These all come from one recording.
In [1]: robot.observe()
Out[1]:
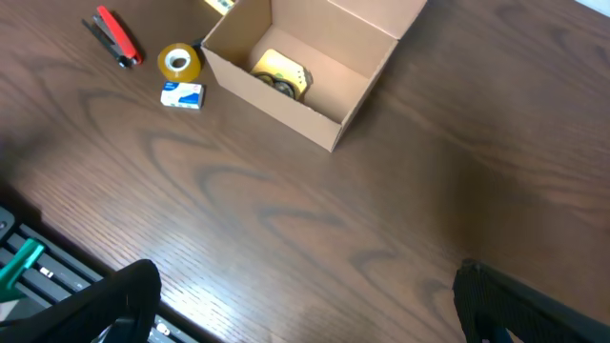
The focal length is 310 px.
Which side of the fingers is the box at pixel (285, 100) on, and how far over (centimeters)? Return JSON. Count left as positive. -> {"left_cm": 2.2}
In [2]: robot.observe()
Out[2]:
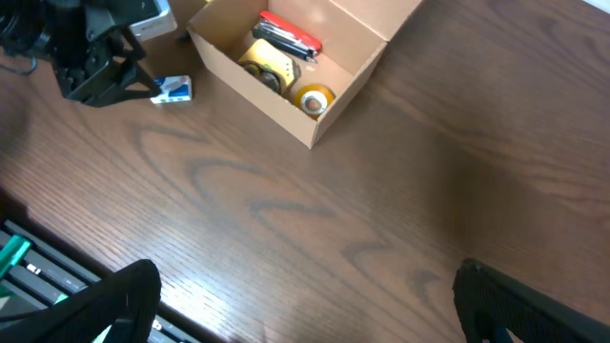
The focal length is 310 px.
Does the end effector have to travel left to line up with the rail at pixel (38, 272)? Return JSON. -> {"answer": true}
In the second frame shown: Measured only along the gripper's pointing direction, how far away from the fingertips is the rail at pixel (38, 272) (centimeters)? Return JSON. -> {"answer_cm": 20.0}
